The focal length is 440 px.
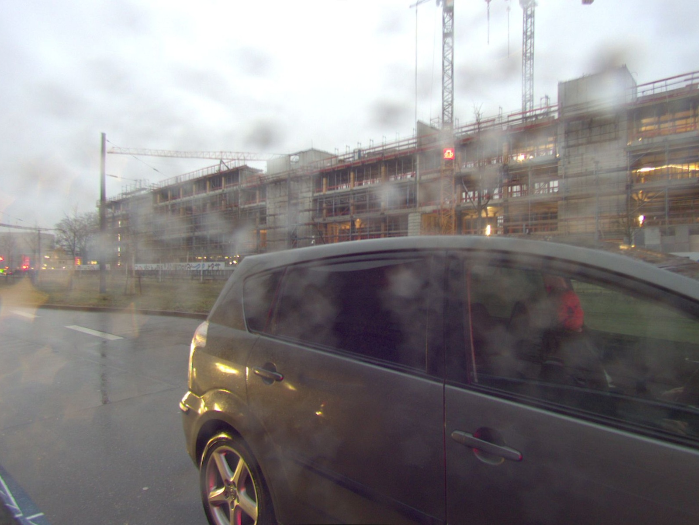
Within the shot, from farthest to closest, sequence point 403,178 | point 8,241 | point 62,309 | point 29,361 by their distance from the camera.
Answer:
point 403,178 > point 8,241 > point 62,309 > point 29,361

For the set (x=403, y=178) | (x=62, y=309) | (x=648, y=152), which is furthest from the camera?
(x=403, y=178)

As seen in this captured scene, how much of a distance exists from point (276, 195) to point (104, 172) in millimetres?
44709

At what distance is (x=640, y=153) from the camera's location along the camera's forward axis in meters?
36.6

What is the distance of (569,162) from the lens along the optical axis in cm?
4200

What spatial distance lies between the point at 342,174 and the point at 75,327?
55.5 m

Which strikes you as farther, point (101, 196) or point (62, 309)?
point (101, 196)

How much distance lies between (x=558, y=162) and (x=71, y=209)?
1652 inches

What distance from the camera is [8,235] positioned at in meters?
43.4

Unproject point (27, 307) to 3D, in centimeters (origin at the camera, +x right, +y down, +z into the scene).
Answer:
(-1189, 161, 1598)

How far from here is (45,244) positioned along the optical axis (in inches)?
1471

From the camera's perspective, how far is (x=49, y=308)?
603 inches

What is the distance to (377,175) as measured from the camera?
209ft

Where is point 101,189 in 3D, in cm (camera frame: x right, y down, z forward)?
(-1545, -443, 2694)

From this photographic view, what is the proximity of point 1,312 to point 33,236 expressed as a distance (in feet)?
89.5

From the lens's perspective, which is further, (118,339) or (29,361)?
(118,339)

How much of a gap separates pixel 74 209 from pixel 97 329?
24.2 metres

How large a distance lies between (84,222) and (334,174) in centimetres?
3760

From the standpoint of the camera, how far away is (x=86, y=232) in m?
30.9

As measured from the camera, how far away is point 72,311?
47.4 feet

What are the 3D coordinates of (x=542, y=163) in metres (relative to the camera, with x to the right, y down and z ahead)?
(19.31, -9.56, 43.73)

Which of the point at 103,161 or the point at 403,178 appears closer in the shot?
the point at 103,161

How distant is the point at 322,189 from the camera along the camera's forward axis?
221 feet
